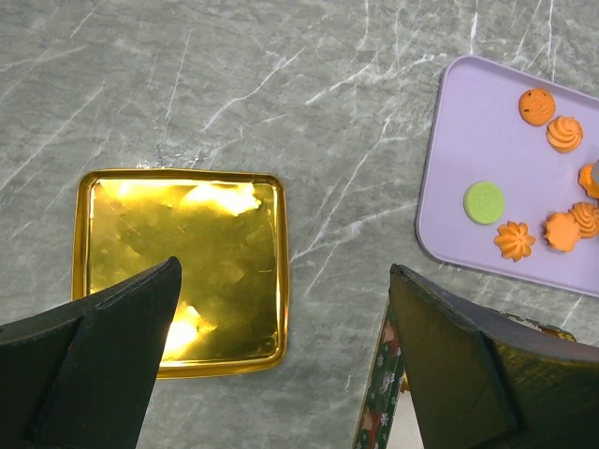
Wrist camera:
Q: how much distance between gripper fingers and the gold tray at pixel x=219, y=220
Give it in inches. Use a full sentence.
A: Distance from the claw tips to the gold tray at pixel x=219, y=220 is estimated at 7.7 in.
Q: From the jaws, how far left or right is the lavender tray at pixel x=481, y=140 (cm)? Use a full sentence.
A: Centering the tool tip on the lavender tray at pixel x=481, y=140 calls for a sideways translation of 20.0 cm right.
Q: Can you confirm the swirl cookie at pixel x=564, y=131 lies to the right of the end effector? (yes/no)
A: Yes
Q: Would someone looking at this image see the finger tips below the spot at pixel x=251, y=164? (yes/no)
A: Yes.
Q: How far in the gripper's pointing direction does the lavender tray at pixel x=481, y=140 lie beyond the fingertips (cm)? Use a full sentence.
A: Along the tool axis, the lavender tray at pixel x=481, y=140 sits beyond the tool tip by 24.2 cm.
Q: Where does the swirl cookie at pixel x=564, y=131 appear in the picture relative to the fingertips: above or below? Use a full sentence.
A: In the picture, the swirl cookie at pixel x=564, y=131 is above the fingertips.
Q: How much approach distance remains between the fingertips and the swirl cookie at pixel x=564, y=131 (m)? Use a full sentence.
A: The along-axis distance from the fingertips to the swirl cookie at pixel x=564, y=131 works out to 0.258 m.
